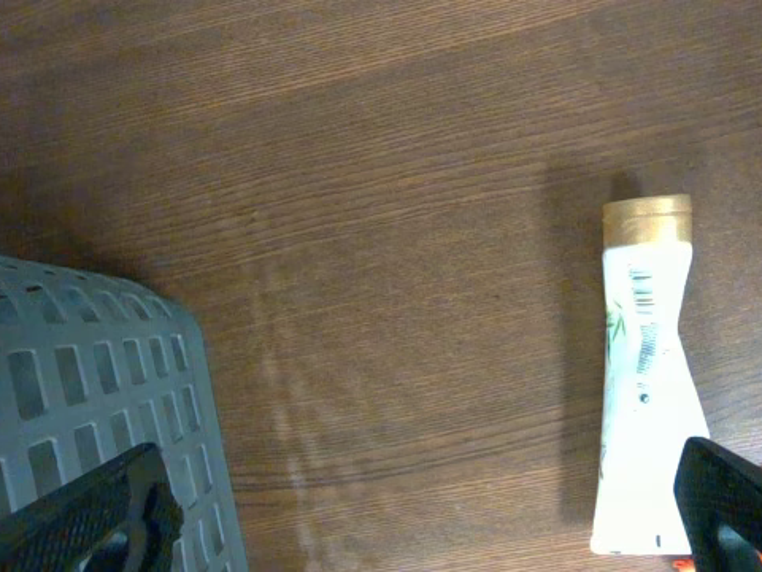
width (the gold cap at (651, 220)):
2.6 centimeters
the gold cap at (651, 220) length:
4.6 centimeters
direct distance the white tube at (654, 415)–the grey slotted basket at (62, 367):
29.9 centimeters
